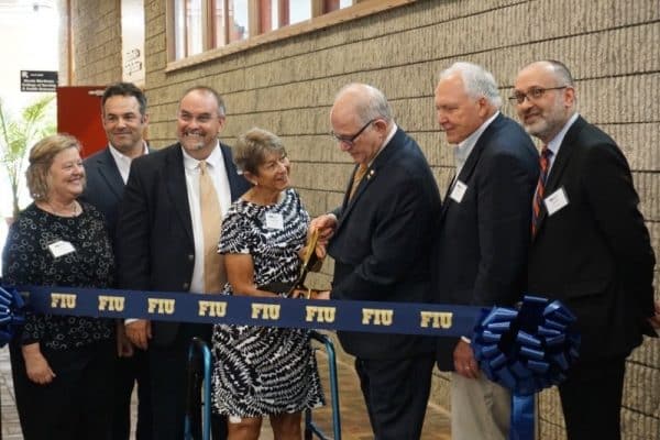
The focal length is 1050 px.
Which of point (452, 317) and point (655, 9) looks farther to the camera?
point (655, 9)

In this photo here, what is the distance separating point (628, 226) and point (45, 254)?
2.01 meters

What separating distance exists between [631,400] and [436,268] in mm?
1438

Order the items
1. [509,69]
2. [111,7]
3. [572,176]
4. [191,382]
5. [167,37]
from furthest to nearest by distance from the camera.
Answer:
[111,7], [167,37], [509,69], [191,382], [572,176]

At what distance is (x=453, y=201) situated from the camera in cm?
332

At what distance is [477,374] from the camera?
3.29 metres

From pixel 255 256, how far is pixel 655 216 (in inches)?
65.9

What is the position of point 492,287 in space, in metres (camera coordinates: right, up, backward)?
(0.49, -0.21, -3.18)

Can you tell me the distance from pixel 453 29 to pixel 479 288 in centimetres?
299

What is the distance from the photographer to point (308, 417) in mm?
4125

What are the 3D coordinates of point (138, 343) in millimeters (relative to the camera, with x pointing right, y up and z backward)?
(-735, -474, -4004)

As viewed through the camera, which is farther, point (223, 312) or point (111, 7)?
point (111, 7)

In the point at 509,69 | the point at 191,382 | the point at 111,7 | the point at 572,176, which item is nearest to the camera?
the point at 572,176

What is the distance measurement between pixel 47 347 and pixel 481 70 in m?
1.81

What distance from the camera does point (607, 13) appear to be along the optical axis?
451cm

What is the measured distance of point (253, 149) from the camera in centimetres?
373

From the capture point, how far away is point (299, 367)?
3.83 meters

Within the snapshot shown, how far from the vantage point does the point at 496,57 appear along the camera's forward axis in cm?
545

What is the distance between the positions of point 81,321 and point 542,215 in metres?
1.71

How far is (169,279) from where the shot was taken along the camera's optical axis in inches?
157

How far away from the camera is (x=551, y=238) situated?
3182 mm

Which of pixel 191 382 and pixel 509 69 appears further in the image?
pixel 509 69

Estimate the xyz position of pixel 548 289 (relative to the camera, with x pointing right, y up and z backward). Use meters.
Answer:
(0.67, -0.21, -3.20)
